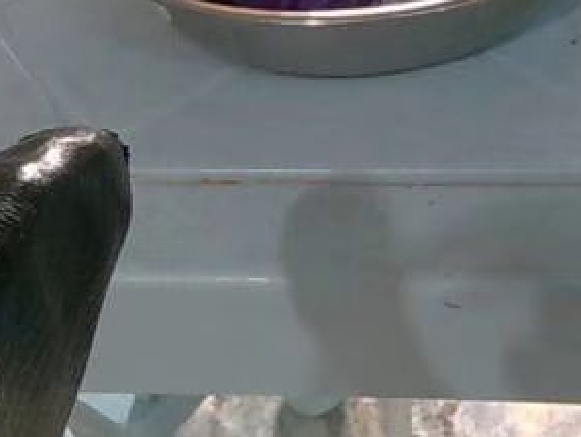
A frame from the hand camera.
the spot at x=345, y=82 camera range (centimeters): 23.5
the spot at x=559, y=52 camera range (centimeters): 23.1
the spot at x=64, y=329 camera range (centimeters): 8.4
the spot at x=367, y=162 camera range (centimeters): 20.9
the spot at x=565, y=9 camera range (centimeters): 24.6
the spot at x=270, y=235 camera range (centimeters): 19.6
